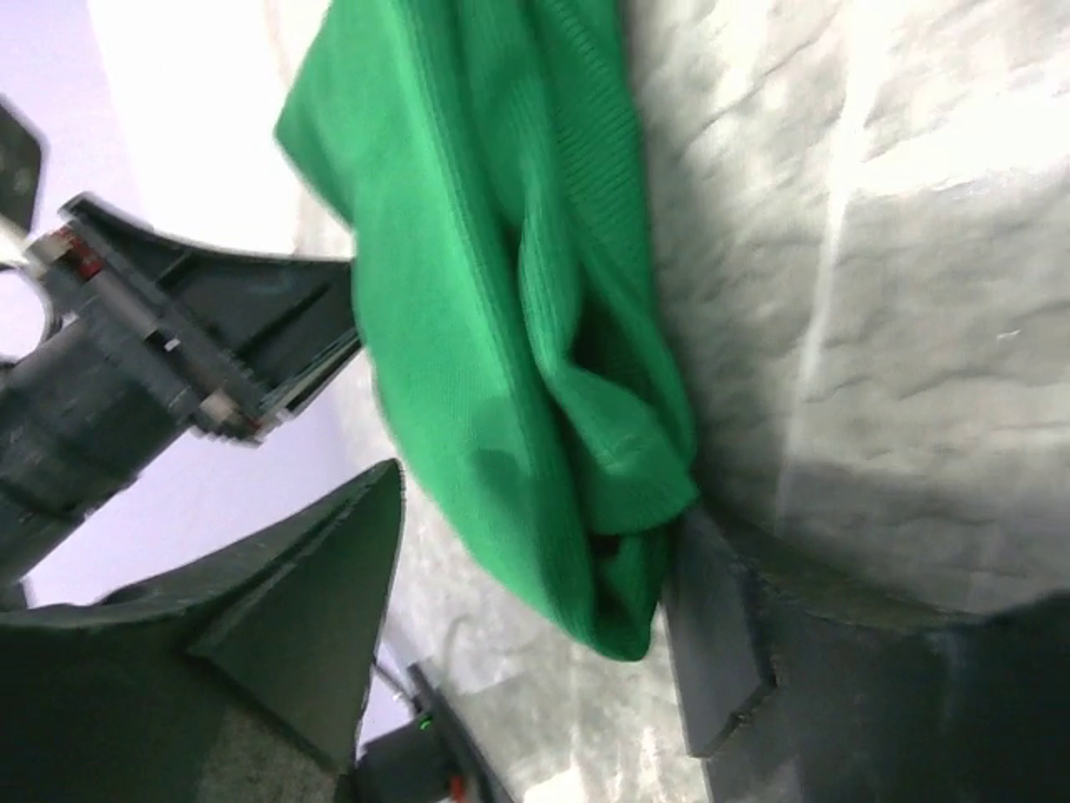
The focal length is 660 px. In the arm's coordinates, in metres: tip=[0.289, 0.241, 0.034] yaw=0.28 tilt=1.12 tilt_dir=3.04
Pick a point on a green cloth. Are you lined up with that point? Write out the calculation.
Green cloth: at (465, 129)
Going straight down, the gripper lands at: (632, 446)
Gap right in the image ≈ -0.006 m
Gap up in the image ≈ 0.074 m
Image right, in the arm's axes = (cos(yaw), sin(yaw)) = (cos(0.28), sin(0.28)) = (0.961, 0.276)
Image up, in the arm's axes = (-sin(yaw), cos(yaw)) = (-0.276, 0.961)
Move = gap right * image right + gap up * image up = -0.006 * (0.961, 0.276) + 0.074 * (-0.276, 0.961) = (-0.026, 0.069) m
Goal = tip + move = (0.289, 0.241) + (-0.026, 0.069) = (0.263, 0.310) m
Distance to move = sqrt((-0.026)^2 + 0.069^2) = 0.074 m
Lined up (within 0.02 m)? 0.074 >= 0.02, so no
